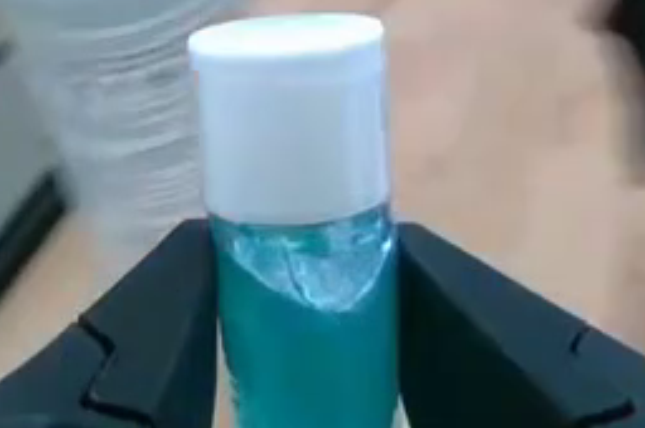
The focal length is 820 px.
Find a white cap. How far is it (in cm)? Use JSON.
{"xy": [288, 66], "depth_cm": 8.5}
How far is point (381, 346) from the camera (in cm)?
9.3
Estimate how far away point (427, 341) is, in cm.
9.0
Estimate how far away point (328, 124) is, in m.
0.087
